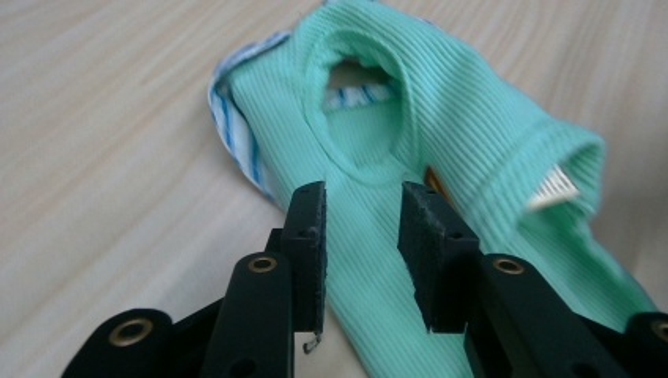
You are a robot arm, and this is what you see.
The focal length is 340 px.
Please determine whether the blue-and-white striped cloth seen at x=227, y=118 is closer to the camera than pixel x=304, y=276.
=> No
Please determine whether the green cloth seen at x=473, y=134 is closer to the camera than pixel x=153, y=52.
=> Yes
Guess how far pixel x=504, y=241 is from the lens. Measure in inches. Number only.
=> 4.6
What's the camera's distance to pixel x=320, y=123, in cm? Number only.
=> 16.5
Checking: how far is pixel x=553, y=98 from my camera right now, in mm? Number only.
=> 218
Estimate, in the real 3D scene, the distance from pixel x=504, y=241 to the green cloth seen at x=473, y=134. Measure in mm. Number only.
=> 42
